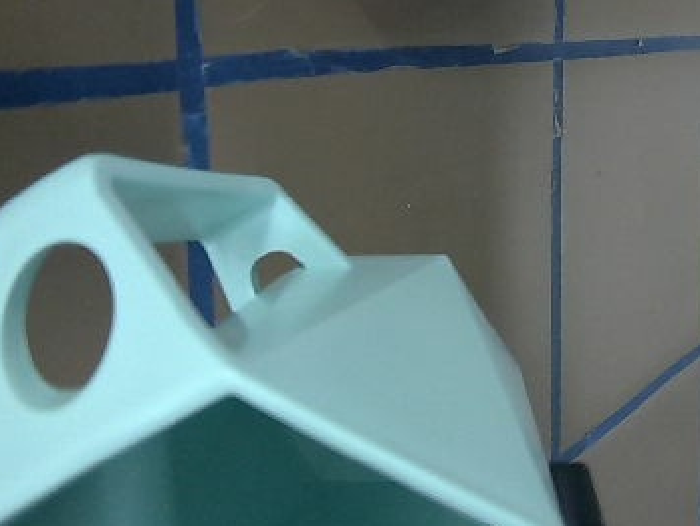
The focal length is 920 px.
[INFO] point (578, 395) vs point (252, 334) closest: point (252, 334)
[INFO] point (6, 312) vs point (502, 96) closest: point (6, 312)
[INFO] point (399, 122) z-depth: 38 cm
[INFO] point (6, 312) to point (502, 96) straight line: 34 cm
